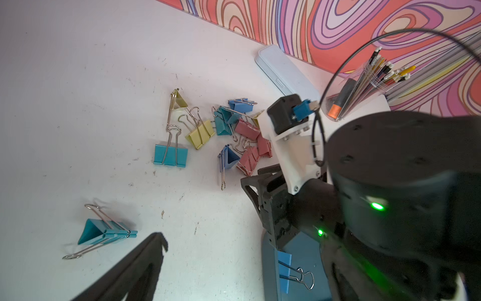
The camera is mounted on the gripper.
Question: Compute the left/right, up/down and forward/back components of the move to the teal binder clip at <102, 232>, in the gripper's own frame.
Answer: left 15.6 cm, then down 7.7 cm, then forward 6.6 cm

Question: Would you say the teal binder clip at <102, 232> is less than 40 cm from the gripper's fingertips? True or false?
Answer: true

